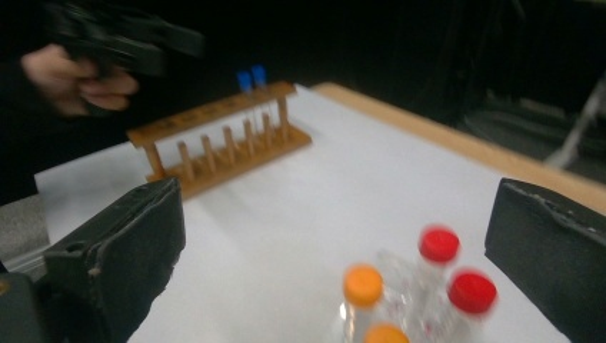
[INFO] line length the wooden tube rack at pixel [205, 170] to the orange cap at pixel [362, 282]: 318 millimetres
